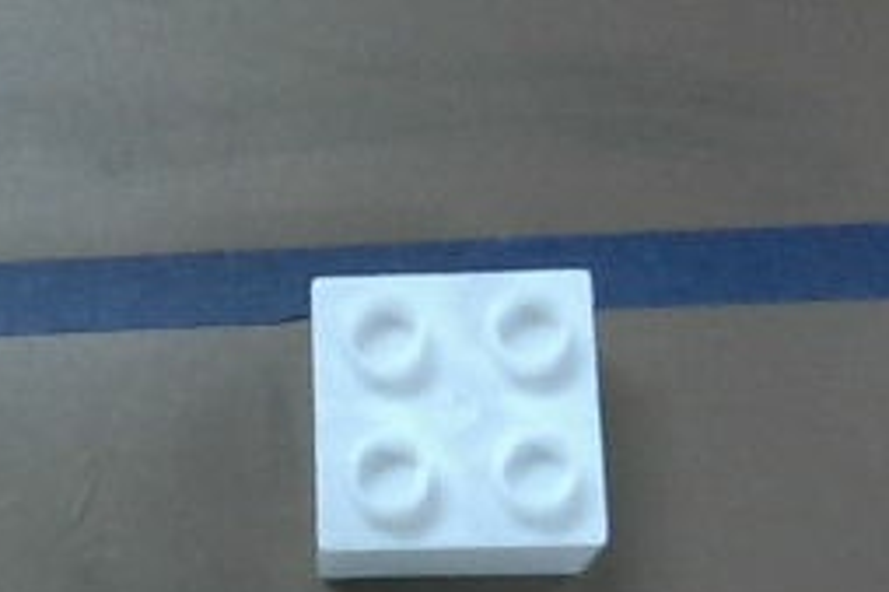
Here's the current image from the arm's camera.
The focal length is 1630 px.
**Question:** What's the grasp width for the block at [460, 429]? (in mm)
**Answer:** My estimate is 32 millimetres.

